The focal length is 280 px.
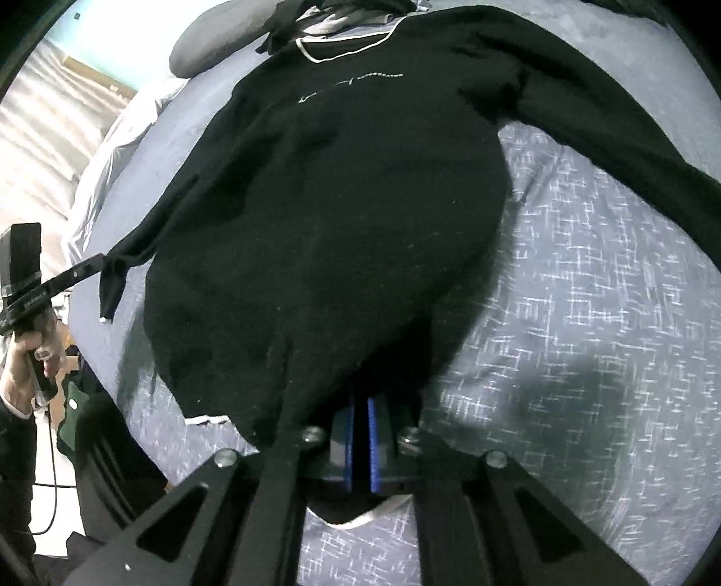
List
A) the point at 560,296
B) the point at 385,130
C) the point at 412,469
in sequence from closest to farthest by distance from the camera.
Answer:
the point at 412,469 < the point at 560,296 < the point at 385,130

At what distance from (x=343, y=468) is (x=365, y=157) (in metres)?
0.197

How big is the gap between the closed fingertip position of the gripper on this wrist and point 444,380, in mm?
42

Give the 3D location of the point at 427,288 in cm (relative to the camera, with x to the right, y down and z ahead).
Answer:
(3.3, -1.0, 13.3)

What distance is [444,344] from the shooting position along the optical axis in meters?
0.139

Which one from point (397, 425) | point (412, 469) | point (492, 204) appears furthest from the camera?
point (492, 204)

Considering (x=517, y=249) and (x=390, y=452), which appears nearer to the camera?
(x=390, y=452)

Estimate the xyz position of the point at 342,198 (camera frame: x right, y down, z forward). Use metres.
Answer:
(-0.012, -0.077, 0.183)

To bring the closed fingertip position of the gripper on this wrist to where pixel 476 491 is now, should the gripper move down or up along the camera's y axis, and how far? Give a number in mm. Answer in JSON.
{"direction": "down", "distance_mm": 18}

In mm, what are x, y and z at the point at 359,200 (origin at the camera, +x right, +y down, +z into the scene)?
(0, -72, 175)

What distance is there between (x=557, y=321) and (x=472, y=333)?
0.047 meters

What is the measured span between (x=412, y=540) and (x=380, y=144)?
0.850ft

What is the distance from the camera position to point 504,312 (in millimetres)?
130

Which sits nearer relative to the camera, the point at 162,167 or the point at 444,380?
the point at 444,380

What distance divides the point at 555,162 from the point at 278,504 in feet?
0.732

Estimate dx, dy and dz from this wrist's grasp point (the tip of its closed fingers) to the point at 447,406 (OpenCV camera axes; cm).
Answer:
(4.3, 1.3, 0.0)

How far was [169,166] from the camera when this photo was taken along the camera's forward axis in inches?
17.49

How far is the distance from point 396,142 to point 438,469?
20.1 cm

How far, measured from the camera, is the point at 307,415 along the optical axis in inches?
4.12

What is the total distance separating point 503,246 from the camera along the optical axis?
140mm

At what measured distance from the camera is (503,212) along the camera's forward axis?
145mm

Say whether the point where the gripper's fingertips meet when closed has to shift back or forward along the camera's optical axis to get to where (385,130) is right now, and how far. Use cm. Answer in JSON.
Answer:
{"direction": "forward", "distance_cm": 5.5}

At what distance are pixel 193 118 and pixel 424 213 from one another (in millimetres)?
727

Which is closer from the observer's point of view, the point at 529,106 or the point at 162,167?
the point at 529,106

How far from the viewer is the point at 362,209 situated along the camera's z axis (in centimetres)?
17.0

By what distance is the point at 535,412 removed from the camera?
107 mm

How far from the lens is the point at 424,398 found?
0.136 metres
